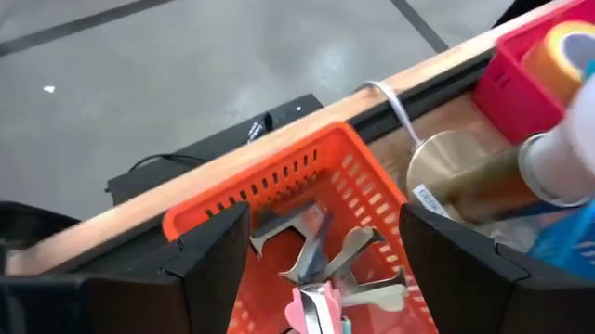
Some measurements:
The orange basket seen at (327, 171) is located 0.10 m from the end effector's fingertips.
